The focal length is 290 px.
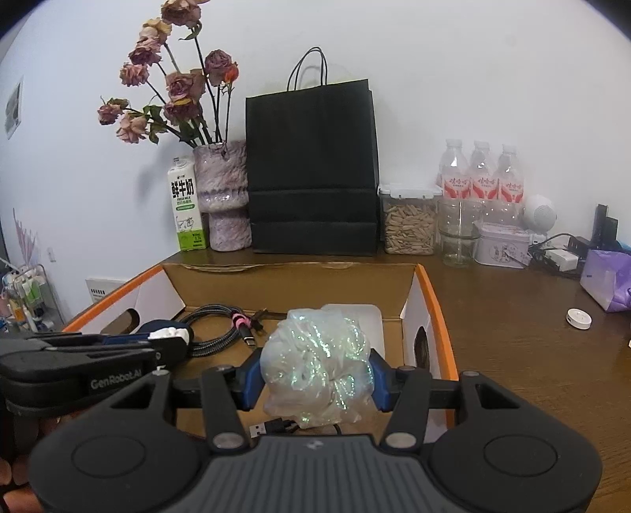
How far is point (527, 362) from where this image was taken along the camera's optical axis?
236mm

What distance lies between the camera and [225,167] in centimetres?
55.1

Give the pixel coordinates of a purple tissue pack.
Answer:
(607, 280)

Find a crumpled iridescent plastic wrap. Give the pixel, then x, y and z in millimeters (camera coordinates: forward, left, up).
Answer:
(320, 367), at (119, -1, -35)

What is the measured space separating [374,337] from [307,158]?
39.3cm

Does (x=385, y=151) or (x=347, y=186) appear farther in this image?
(x=385, y=151)

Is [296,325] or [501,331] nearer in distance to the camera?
[296,325]

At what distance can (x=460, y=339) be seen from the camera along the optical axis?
11.34 inches

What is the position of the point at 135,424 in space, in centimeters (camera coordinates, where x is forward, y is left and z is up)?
(5.3, 4.3, -3.3)

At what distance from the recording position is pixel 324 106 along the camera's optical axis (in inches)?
18.11

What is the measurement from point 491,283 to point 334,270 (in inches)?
10.56

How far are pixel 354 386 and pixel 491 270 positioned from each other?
443 millimetres

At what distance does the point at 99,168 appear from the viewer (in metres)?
0.780

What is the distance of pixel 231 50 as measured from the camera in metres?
0.528

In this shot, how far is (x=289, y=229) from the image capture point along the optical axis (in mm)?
568

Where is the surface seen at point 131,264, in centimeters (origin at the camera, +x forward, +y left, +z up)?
(90.9, 67.3, 7.2)

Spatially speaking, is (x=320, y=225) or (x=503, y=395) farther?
(x=320, y=225)

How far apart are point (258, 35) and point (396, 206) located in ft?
1.753

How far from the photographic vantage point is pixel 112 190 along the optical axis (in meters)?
0.801
